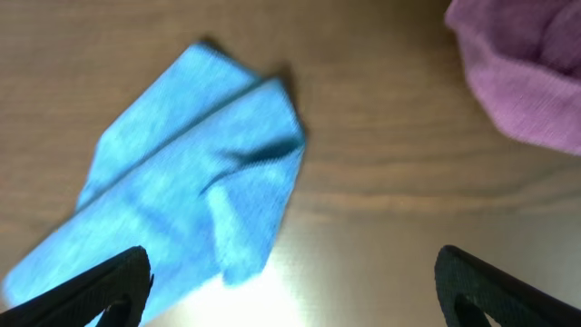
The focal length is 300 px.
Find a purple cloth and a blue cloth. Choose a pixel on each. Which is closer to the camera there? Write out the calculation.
Purple cloth: at (519, 34), depth ~ 19.6 cm
Blue cloth: at (188, 187), depth ~ 25.0 cm
Compare the depths: 19.6 < 25.0
Closer to the camera: purple cloth
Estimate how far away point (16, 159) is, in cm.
25.7
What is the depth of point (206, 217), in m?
0.253
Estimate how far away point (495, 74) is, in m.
0.194
